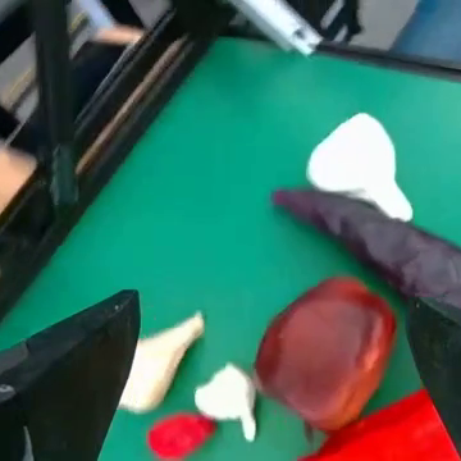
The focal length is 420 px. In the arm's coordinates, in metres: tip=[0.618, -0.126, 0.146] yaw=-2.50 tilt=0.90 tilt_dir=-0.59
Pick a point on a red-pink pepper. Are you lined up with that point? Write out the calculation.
Red-pink pepper: at (404, 433)
Where the gripper would land, going straight down: (346, 369)
Gap right in the picture: about 0.020 m
Gap up in the picture: about -0.026 m
Picture right, in the arm's axes = (cos(yaw), sin(yaw)) = (cos(-2.50), sin(-2.50)) = (-0.801, -0.598)
Picture up, in the arm's axes = (-sin(yaw), cos(yaw)) = (0.598, -0.801)
Move = gap right * picture right + gap up * picture up = 0.020 * (-0.801, -0.598) + (-0.026) * (0.598, -0.801) = (-0.032, 0.009) m
New position = tip + move = (0.618, -0.126) + (-0.032, 0.009) = (0.586, -0.117) m
Distance to move = sqrt((-0.032)^2 + 0.009^2) = 0.033 m
Lined up (within 0.02 m)? 0.033 >= 0.02, so no
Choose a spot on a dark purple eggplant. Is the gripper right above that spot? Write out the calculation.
Dark purple eggplant: at (398, 251)
Where the gripper would land, going straight down: (346, 369)
Gap right in the picture: about 0.033 m
Gap up in the picture: about 0.063 m
Picture right, in the arm's axes = (cos(yaw), sin(yaw)) = (cos(-2.50), sin(-2.50)) = (-0.801, -0.598)
Picture up, in the arm's axes = (-sin(yaw), cos(yaw)) = (0.598, -0.801)
Move = gap right * picture right + gap up * picture up = 0.033 * (-0.801, -0.598) + 0.063 * (0.598, -0.801) = (0.011, -0.070) m
New position = tip + move = (0.618, -0.126) + (0.011, -0.070) = (0.629, -0.196) m
Distance to move = sqrt(0.011^2 + (-0.070)^2) = 0.071 m
Lined up (within 0.02 m)? 0.071 >= 0.02, so no
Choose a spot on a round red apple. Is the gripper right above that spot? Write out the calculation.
Round red apple: at (327, 355)
Where the gripper would land, going straight down: (346, 369)
Gap right in the picture: about -0.007 m
Gap up in the picture: about 0.006 m
Picture right, in the arm's axes = (cos(yaw), sin(yaw)) = (cos(-2.50), sin(-2.50)) = (-0.801, -0.598)
Picture up, in the arm's axes = (-sin(yaw), cos(yaw)) = (0.598, -0.801)
Move = gap right * picture right + gap up * picture up = -0.007 * (-0.801, -0.598) + 0.006 * (0.598, -0.801) = (0.009, -0.001) m
New position = tip + move = (0.618, -0.126) + (0.009, -0.001) = (0.627, -0.127) m
Distance to move = sqrt(0.009^2 + (-0.001)^2) = 0.009 m
Lined up (within 0.02 m)? 0.009 < 0.02, so yes
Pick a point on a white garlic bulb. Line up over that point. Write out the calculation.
White garlic bulb: at (360, 163)
Where the gripper would land, going straight down: (346, 369)
Gap right in the picture: about 0.021 m
Gap up in the picture: about 0.119 m
Picture right, in the arm's axes = (cos(yaw), sin(yaw)) = (cos(-2.50), sin(-2.50)) = (-0.801, -0.598)
Picture up, in the arm's axes = (-sin(yaw), cos(yaw)) = (0.598, -0.801)
Move = gap right * picture right + gap up * picture up = 0.021 * (-0.801, -0.598) + 0.119 * (0.598, -0.801) = (0.054, -0.108) m
New position = tip + move = (0.618, -0.126) + (0.054, -0.108) = (0.672, -0.234) m
Distance to move = sqrt(0.054^2 + (-0.108)^2) = 0.121 m
Lined up before the move (within 0.02 m)? 0.121 >= 0.02, so no
